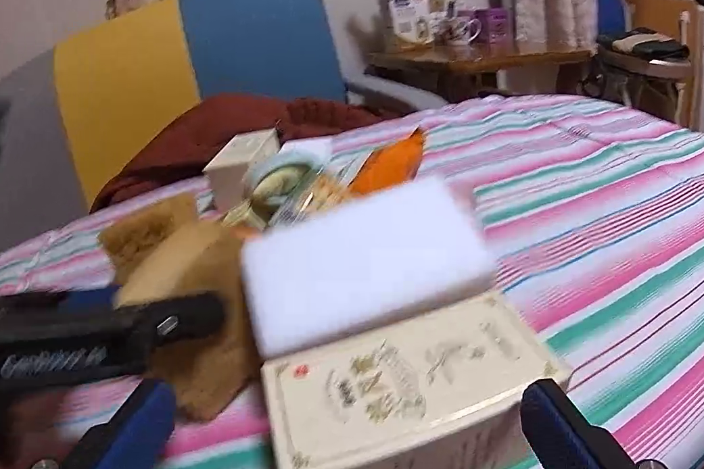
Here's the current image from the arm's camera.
Q: If an object at the centre and the striped cloth near column 654, row 243 were listed from left to right, would the striped cloth near column 654, row 243 be listed after or before the centre object?
A: After.
Q: To hold on to the striped cloth near column 654, row 243 for as long as possible while panning, which way should the camera go, left or right?
A: Right.
